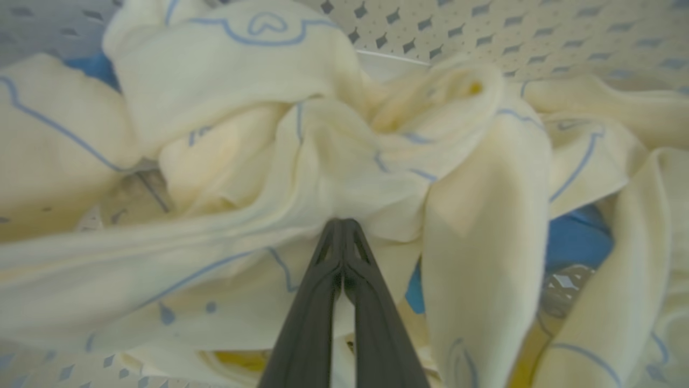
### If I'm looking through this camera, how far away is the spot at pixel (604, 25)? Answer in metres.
It's 0.130 m away.

